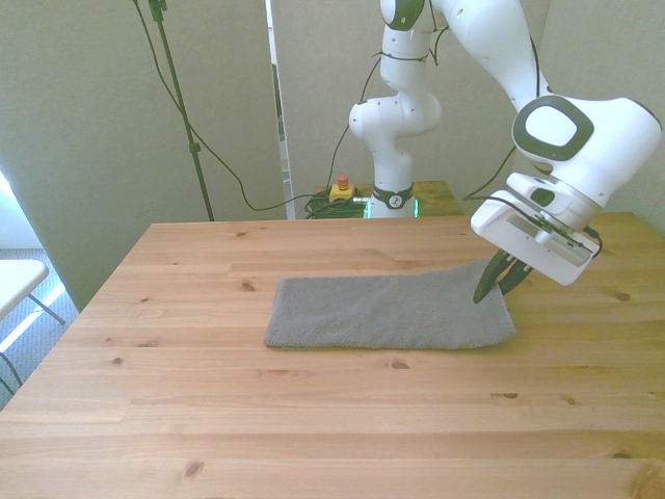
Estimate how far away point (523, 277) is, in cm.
64.0
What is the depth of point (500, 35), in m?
0.648
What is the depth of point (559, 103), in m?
0.563
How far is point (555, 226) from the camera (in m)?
0.587
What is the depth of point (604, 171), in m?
0.539
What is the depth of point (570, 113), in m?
0.551
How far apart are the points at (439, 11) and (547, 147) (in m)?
0.372
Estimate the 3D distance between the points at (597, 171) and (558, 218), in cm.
7.8
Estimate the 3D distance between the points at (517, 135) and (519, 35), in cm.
18.7
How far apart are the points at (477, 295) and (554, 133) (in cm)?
26.4
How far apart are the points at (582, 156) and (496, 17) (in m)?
0.264
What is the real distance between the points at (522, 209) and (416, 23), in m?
0.446
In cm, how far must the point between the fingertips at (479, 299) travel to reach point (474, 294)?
1.7
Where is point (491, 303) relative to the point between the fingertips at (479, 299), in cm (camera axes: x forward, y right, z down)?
-1.0, 1.7, 0.4
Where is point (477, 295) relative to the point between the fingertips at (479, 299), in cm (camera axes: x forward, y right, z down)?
-1.7, -1.0, -0.9
